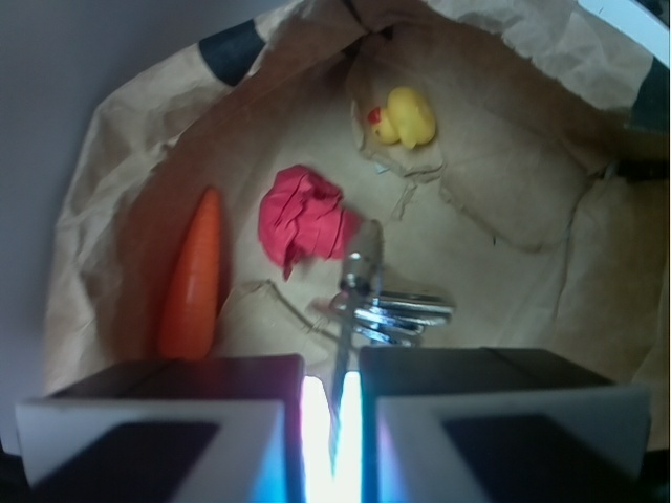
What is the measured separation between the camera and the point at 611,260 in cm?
16.1

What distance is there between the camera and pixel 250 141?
0.20 m

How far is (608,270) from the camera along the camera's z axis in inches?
6.39

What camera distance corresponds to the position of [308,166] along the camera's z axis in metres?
0.20

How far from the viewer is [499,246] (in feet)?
0.63

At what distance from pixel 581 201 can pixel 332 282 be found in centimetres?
14.2

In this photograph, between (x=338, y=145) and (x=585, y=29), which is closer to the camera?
(x=585, y=29)

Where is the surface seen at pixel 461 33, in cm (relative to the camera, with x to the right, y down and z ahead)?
(7.3, -11.5, 16.9)

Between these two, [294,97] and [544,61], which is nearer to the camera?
[544,61]

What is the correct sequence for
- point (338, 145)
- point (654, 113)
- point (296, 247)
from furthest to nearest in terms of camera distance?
point (338, 145) > point (296, 247) > point (654, 113)

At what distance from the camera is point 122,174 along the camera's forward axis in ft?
0.41

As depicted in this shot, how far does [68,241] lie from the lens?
115mm

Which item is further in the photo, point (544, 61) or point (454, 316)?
point (454, 316)

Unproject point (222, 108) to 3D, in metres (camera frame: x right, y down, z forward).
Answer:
(-0.037, -0.058, 0.133)

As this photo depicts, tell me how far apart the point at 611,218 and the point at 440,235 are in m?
0.09

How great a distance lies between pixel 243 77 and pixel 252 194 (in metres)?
0.11

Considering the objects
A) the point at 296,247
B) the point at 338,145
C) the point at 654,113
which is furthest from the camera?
the point at 338,145

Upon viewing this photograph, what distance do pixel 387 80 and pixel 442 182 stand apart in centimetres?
6.5

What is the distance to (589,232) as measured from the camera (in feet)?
0.57

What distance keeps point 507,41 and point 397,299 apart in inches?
5.39

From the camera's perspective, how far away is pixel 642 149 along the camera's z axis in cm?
13.8

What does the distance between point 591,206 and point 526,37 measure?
12.3 centimetres

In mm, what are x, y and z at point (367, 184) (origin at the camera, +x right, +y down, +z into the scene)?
(28, -42, 201)
